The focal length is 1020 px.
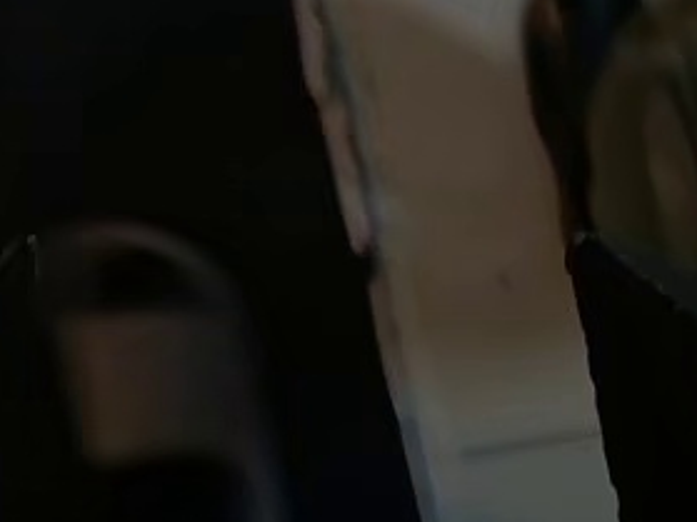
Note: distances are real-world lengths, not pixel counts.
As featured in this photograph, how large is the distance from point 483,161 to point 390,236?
0.07 meters

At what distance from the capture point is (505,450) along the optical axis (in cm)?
68.7

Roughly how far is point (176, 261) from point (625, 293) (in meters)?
0.55

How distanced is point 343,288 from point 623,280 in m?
0.54

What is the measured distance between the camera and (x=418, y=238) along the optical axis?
0.64 metres

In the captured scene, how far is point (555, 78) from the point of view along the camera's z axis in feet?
1.94

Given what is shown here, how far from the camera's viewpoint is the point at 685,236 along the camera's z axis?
251mm

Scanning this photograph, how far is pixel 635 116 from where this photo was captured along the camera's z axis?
0.26 m

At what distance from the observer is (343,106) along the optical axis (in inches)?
24.00

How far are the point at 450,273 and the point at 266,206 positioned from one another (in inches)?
4.85

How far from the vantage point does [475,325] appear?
2.158 ft

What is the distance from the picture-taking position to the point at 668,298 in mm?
93

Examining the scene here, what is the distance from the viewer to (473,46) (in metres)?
0.60

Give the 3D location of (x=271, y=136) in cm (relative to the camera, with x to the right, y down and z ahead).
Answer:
(-4.7, -7.6, 61.2)

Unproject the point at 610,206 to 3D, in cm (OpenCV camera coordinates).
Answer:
(7.2, -1.6, 28.9)

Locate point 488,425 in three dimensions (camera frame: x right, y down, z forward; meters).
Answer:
(0.089, 0.106, 0.679)

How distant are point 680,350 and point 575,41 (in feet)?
1.71
